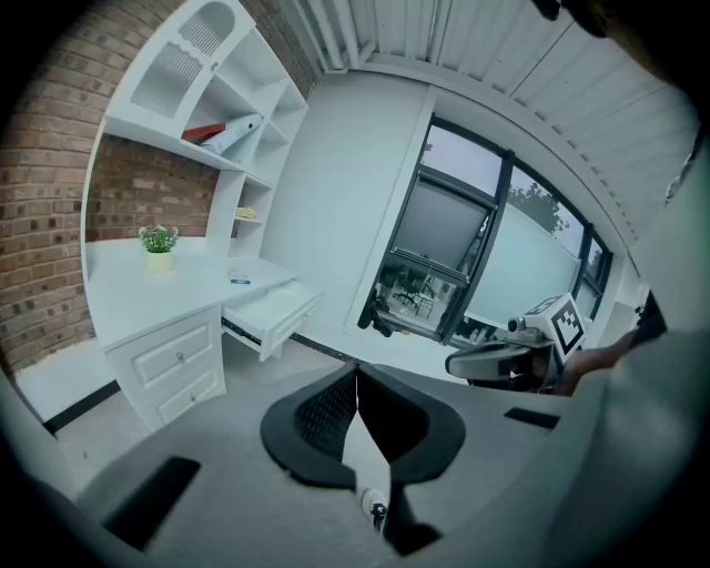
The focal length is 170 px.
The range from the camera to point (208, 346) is 47.0 centimetres.
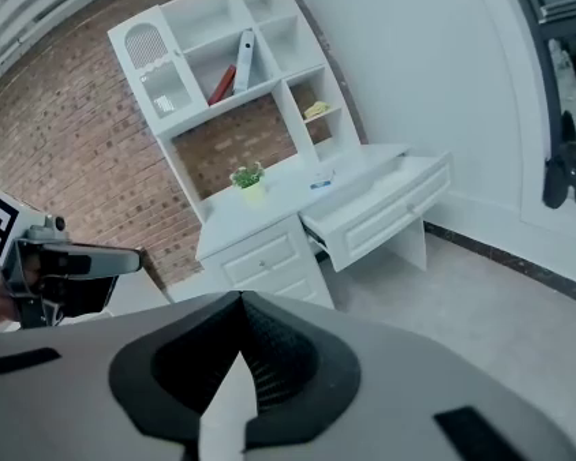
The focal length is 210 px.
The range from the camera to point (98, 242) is 111.0 centimetres.
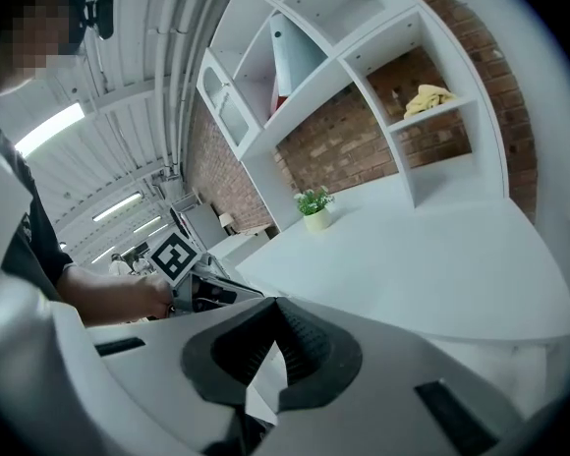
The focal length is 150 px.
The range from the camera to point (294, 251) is 59.4 centimetres.
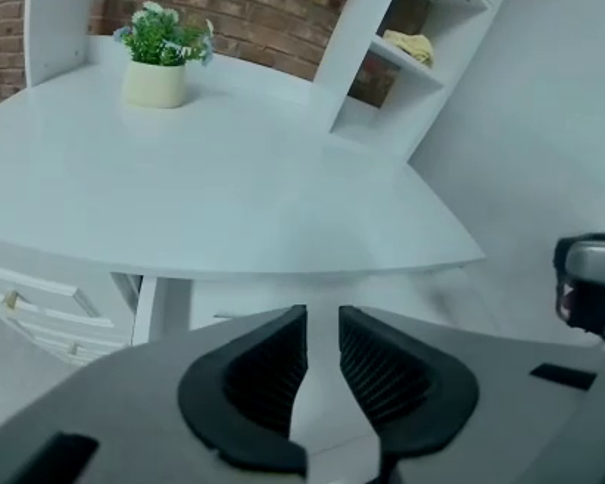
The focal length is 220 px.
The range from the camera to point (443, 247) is 36.0 centimetres.
